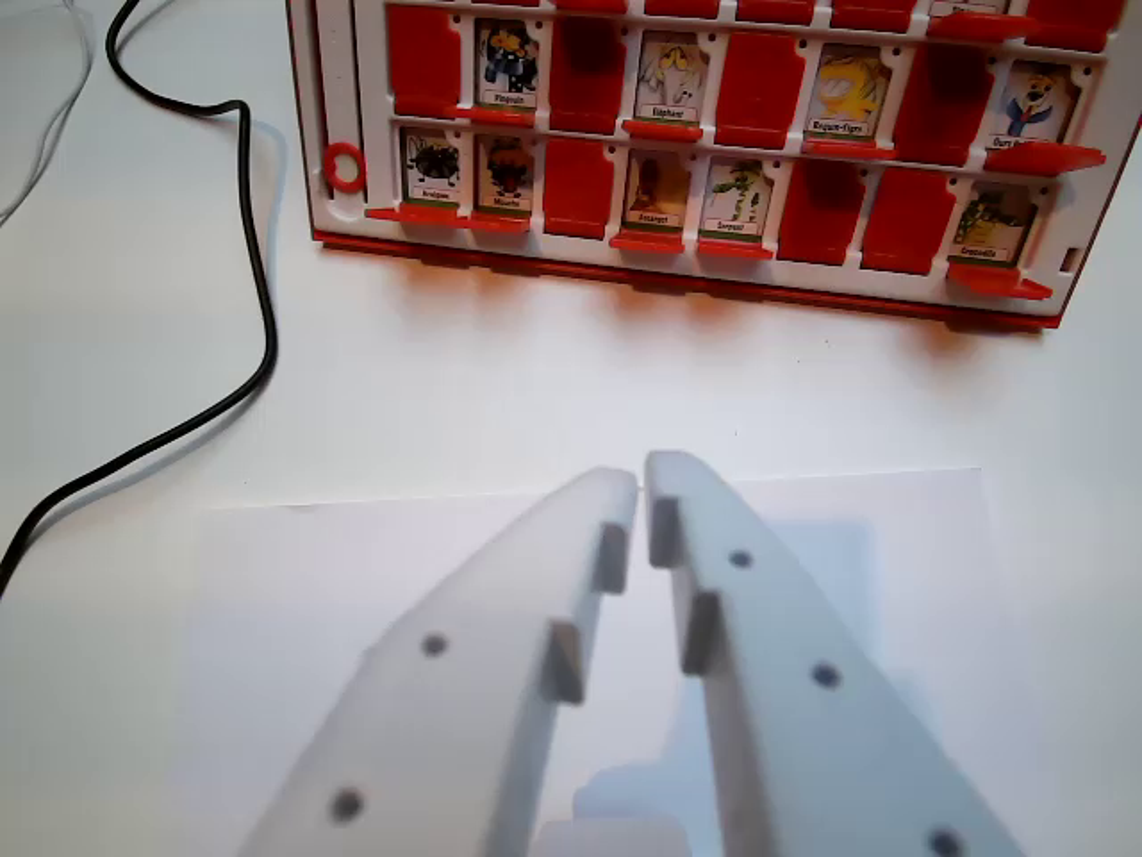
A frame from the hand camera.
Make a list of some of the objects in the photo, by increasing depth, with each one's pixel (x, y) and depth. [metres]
1. small animal picture card: [1039, 99], 0.207 m
2. small animal picture card: [852, 83], 0.215 m
3. red board game: [930, 159], 0.220 m
4. small animal picture card: [673, 72], 0.224 m
5. white paper sheet: [288, 600], 0.226 m
6. small animal picture card: [996, 220], 0.226 m
7. small animal picture card: [507, 56], 0.235 m
8. small animal picture card: [737, 193], 0.240 m
9. small animal picture card: [657, 183], 0.243 m
10. small animal picture card: [505, 165], 0.251 m
11. small animal picture card: [429, 158], 0.254 m
12. white cable: [49, 140], 0.317 m

